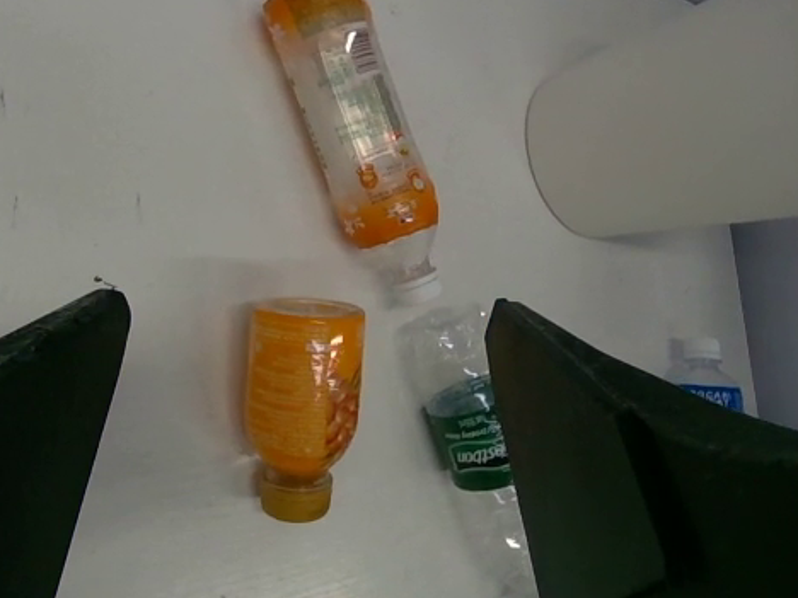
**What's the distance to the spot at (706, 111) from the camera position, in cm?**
45.7 cm

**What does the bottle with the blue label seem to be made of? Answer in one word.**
Plastic

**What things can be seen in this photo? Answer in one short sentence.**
Four bottles, a large white rounded object and two dark gripper fingers are in view on a pale surface.

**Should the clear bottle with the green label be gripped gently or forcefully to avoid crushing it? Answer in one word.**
Gently

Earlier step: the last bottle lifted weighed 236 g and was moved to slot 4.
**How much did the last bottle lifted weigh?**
236 g

